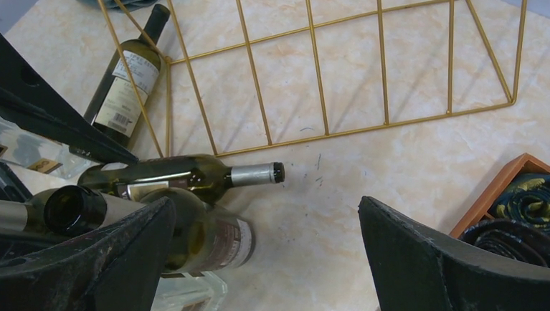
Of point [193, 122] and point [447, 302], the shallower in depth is point [447, 302].
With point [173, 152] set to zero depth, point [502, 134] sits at -8.7 cm.
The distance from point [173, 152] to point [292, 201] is 20.9 cm.
